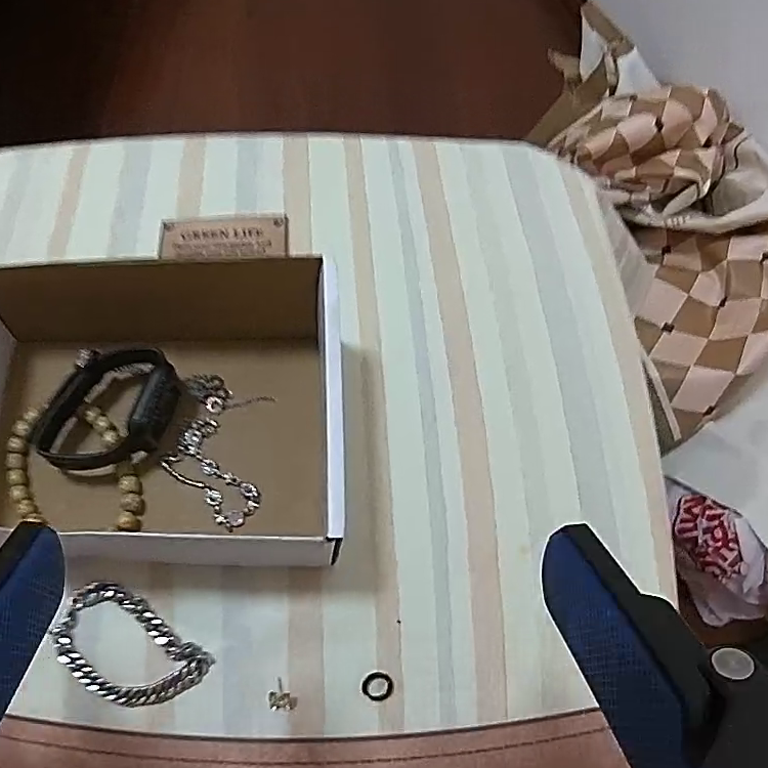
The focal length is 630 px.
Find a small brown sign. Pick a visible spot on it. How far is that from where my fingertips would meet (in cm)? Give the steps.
Where the fingertips would meet: pixel (307, 529), depth ≈ 12.9 cm
Small brown sign: pixel (225, 237), depth ≈ 35.8 cm
Ahead = object depth - fingertip depth = 35.8 - 12.9 = 22.9 cm
Right of the fingertips ≈ -4.5 cm
Down from the fingertips ≈ -10.4 cm
Total distance = √(ahead² + right² + down²) = √(22.9² + (-4.5)² + (-10.4)²) = 25.6 cm
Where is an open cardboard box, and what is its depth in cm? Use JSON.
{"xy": [331, 397], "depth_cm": 23.4}
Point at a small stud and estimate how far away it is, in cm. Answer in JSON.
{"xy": [281, 699], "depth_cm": 24.6}
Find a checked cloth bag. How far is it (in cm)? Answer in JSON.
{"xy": [705, 272], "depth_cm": 62.8}
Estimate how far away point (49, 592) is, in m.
0.100
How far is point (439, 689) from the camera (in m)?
0.246
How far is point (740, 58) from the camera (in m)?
0.681
